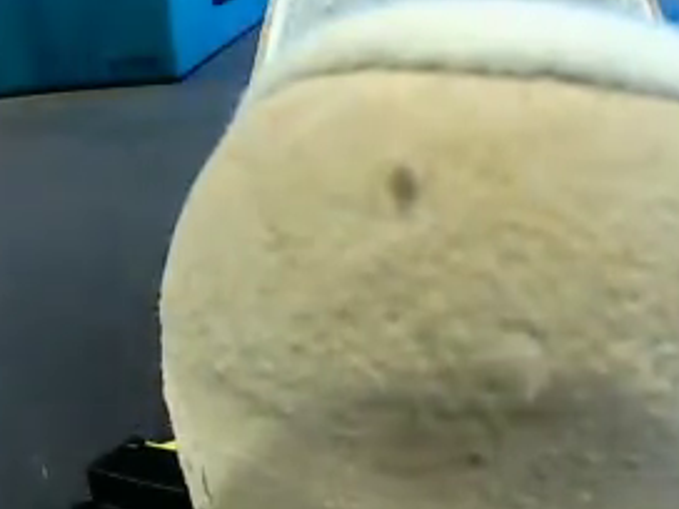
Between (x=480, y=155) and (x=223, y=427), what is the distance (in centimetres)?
3.5

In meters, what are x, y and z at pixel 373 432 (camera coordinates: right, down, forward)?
(0.002, 0.015, 0.044)

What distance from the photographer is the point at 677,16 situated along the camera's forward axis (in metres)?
0.583

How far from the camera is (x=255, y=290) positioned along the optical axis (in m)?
0.046

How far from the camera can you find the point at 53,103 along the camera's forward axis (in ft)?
1.313

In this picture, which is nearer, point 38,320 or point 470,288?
point 470,288

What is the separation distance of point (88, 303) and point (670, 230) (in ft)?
0.678

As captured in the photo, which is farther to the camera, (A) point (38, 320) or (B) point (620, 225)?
(A) point (38, 320)

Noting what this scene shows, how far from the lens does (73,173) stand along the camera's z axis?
0.944 feet

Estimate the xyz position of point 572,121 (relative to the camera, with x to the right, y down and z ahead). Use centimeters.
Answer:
(1.8, -1.1, 3.8)

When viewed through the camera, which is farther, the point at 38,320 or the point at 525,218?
the point at 38,320

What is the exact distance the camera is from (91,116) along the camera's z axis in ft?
1.188

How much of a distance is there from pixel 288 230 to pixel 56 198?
275 mm

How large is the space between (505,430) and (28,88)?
1.764 ft

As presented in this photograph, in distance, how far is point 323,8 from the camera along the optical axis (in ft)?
0.353

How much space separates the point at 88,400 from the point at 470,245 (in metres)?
0.160

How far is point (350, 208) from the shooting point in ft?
0.137

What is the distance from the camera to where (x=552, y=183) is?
0.123 feet

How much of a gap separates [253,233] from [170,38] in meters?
0.399

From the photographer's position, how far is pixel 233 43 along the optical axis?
0.488 metres

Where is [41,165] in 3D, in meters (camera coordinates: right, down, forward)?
(-0.199, -0.051, 0.303)
